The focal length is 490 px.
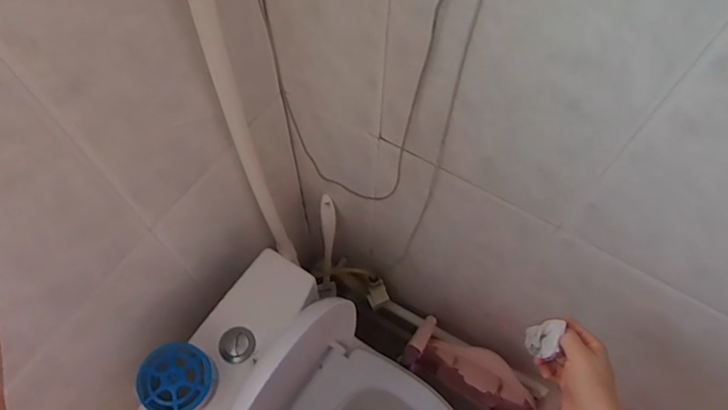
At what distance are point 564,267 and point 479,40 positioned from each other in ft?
1.394

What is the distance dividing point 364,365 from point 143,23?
0.825 m

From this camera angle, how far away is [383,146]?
789 mm

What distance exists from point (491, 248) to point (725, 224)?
36.7 cm

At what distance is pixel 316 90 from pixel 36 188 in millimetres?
400

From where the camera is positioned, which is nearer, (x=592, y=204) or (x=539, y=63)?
(x=539, y=63)

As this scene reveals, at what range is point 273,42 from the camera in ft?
2.363

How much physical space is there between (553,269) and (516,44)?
42.9 centimetres

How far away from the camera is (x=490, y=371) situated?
1046 millimetres

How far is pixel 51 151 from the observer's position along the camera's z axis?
0.498 metres

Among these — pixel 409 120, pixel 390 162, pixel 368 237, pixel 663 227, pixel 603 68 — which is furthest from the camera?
pixel 368 237

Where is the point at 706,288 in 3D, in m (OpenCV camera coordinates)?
(0.443, 0.108, 0.628)

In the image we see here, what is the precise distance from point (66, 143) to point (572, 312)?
798 mm

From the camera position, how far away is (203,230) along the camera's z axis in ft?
2.774

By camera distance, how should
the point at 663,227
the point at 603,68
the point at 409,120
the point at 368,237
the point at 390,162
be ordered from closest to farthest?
the point at 603,68 < the point at 663,227 < the point at 409,120 < the point at 390,162 < the point at 368,237

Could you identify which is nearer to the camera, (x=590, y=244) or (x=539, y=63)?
(x=539, y=63)

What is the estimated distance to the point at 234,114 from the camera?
679 mm

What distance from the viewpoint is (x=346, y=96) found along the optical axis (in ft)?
2.418

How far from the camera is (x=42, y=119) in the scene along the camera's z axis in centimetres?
47.2

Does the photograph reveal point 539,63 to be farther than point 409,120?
No

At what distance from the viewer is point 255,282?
0.867 meters

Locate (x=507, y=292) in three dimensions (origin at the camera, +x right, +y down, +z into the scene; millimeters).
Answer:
(278, 170, 947)

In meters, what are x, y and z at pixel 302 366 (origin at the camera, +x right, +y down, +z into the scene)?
(-0.130, 0.345, 1.053)
